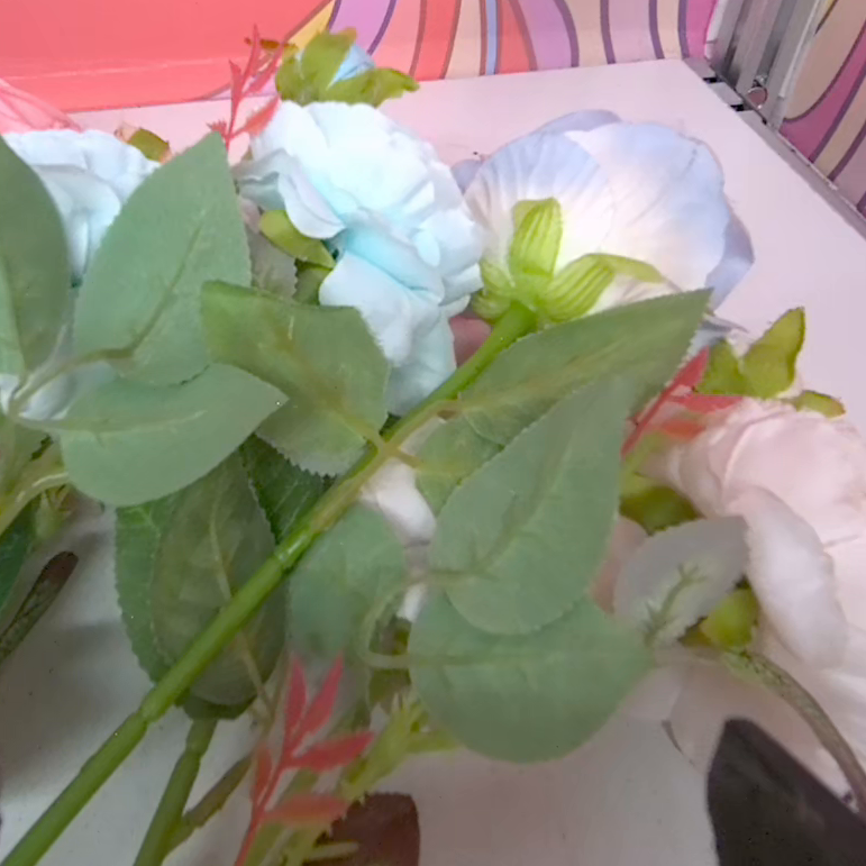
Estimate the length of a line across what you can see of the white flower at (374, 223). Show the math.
Physical size ≈ 6.2 cm
Edge pixels: (292, 103), (451, 336)
Size in the image = √((451 - 292)² + (336 - 103)²) = 282 px
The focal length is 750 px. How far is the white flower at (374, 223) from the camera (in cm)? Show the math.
Distance from the camera = focal length × physical size / size in the image = 750 × 6.2 / 282 = 16.5 cm
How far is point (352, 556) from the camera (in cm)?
15.8
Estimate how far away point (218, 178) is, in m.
0.16
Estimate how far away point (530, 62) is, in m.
0.43
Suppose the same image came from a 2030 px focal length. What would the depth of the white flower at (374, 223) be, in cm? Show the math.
Distance from the camera = focal length × physical size / size in the image = 2030 × 6.2 / 282 = 44.6 cm
